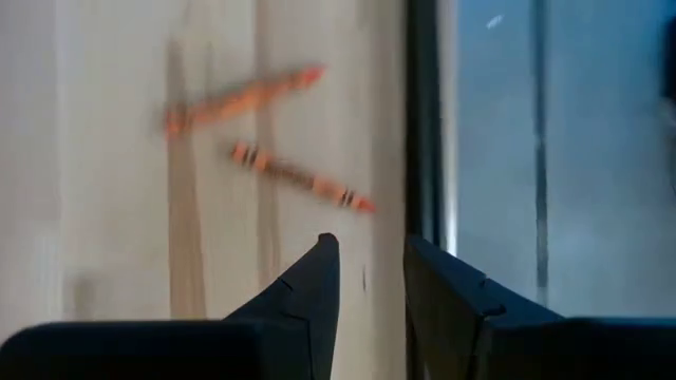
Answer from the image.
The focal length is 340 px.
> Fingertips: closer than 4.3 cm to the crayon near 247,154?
No
